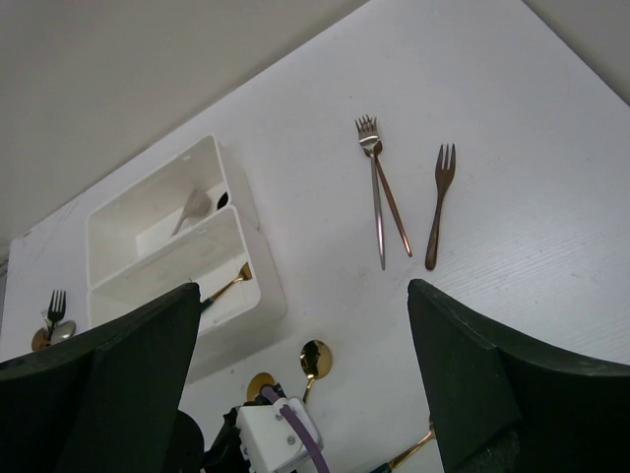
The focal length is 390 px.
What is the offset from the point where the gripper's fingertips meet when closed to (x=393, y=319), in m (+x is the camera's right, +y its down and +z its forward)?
(0.095, 0.075, 0.306)

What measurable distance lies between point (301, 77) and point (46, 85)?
409 millimetres

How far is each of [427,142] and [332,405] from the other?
35.2cm

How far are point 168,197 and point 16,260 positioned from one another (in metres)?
0.48

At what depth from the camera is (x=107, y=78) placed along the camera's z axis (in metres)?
0.64

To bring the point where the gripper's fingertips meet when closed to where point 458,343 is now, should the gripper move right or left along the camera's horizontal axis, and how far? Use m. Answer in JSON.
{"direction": "right", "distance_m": 0.040}

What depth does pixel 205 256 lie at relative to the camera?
56.5cm

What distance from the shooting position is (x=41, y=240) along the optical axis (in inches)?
32.70

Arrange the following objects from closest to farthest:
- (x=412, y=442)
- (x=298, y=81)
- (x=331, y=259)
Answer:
1. (x=412, y=442)
2. (x=331, y=259)
3. (x=298, y=81)

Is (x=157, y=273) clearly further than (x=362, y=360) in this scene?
Yes

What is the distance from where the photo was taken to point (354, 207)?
52.7 cm

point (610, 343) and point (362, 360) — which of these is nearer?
point (610, 343)

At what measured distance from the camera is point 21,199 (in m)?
0.79

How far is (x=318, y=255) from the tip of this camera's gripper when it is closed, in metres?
0.38

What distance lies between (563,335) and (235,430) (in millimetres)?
322

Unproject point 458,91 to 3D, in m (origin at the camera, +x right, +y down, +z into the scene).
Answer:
(0.191, -0.200, 0.522)

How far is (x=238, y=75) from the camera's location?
71.3 cm

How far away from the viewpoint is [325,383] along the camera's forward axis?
1.518 feet

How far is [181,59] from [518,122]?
53.2cm

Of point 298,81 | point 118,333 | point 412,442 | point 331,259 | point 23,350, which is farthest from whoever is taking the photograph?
point 23,350

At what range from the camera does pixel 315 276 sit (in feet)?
1.70

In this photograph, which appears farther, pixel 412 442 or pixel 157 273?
pixel 157 273

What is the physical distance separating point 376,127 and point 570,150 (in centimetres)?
23.6

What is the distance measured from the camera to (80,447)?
7.4cm

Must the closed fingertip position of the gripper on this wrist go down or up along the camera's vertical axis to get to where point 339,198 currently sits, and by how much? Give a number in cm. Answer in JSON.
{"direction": "up", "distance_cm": 7.6}

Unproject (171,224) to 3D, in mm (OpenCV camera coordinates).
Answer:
(-248, -26, 665)

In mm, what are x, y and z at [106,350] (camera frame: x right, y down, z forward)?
(-46, 24, 84)
